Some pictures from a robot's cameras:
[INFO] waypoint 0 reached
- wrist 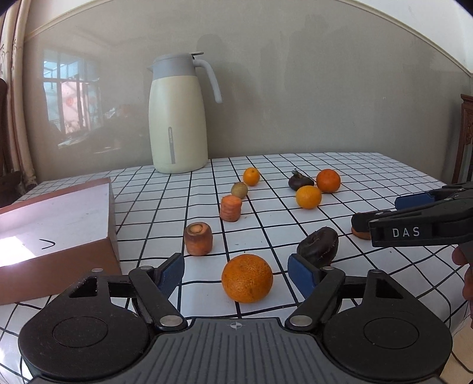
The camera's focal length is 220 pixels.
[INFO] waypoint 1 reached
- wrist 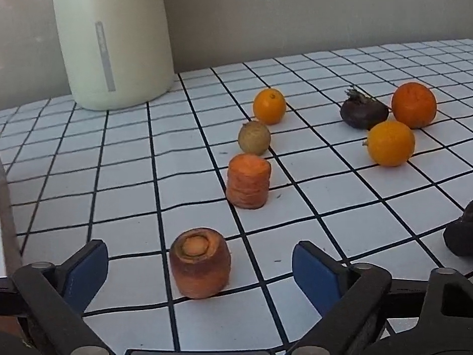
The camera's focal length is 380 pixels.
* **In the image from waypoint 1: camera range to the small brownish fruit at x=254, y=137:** 11.4 in
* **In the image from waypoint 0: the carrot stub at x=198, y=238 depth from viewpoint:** 8.4 in
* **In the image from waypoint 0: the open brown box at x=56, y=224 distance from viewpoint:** 10.6 in
